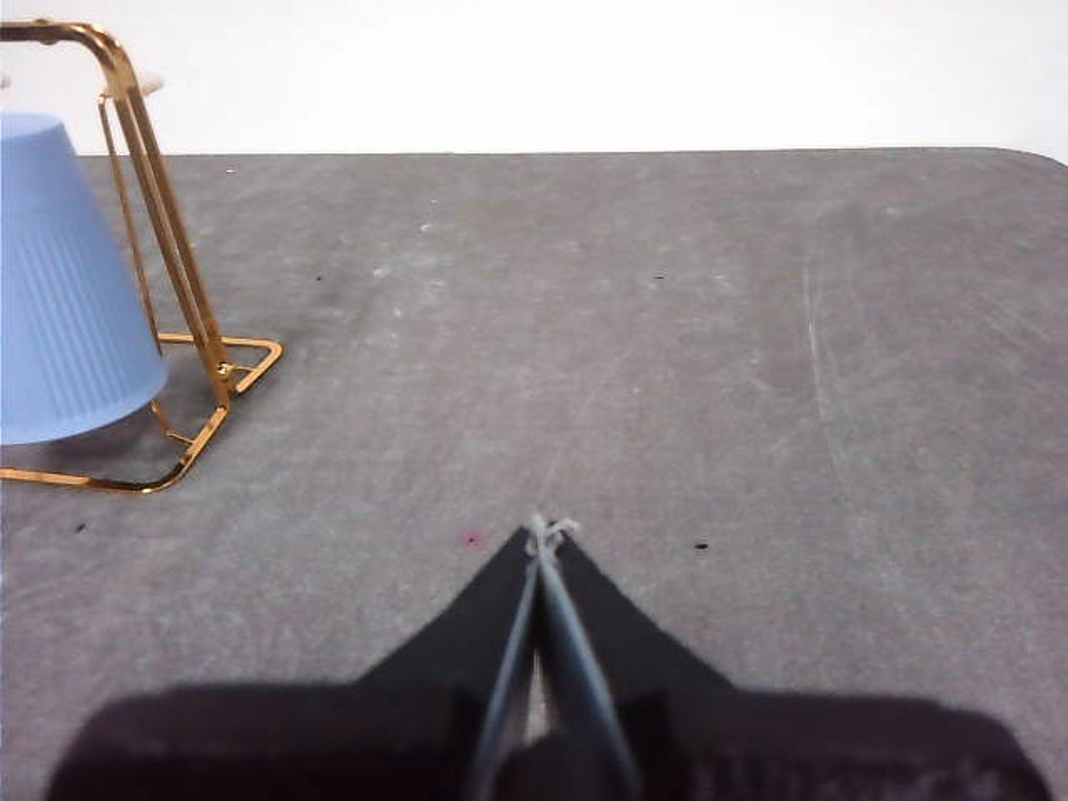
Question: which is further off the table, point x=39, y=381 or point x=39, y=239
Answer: Point x=39, y=239.

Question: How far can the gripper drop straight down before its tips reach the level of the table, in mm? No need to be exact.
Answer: 115 millimetres.

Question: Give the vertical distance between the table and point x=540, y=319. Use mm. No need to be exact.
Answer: 0 millimetres.

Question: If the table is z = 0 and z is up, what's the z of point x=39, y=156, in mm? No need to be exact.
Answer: 137 millimetres.

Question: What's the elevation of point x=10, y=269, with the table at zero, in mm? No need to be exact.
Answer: 106 millimetres.

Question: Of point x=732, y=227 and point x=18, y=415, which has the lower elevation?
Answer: Point x=732, y=227.

